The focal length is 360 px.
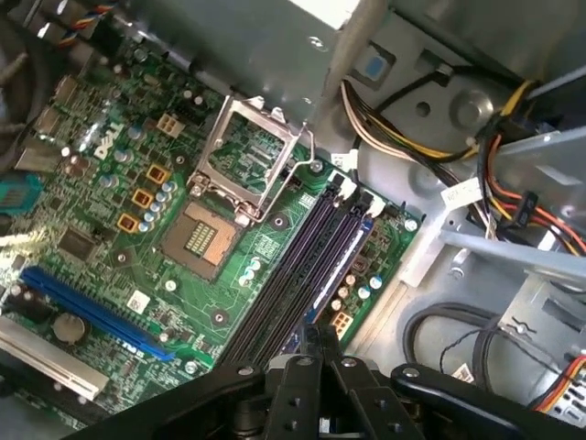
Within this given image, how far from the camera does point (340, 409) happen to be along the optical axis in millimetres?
103

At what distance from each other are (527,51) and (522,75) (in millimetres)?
23

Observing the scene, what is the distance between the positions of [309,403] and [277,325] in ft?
0.482

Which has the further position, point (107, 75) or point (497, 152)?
point (107, 75)

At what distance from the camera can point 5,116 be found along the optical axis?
166mm

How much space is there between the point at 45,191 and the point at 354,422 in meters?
0.239

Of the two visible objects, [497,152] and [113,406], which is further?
[113,406]

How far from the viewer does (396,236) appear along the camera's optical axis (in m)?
0.236

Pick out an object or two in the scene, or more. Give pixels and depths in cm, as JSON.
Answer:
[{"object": "open processor socket", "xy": [203, 238], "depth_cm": 23.4}, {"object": "green motherboard", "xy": [138, 183], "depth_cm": 23.2}, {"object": "ram", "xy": [336, 266], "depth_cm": 22.2}]

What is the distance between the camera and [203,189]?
0.230 m

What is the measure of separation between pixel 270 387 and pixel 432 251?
167 millimetres

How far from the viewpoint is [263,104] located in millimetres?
206

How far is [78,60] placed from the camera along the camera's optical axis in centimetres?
19.5

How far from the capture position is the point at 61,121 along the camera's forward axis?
0.750 feet

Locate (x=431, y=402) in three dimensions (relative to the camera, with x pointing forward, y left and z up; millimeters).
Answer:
(98, -38, -49)

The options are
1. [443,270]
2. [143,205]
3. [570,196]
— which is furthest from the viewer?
[443,270]

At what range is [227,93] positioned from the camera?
237mm

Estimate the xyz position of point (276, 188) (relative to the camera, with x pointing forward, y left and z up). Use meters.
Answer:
(0.231, 0.011, 0.023)
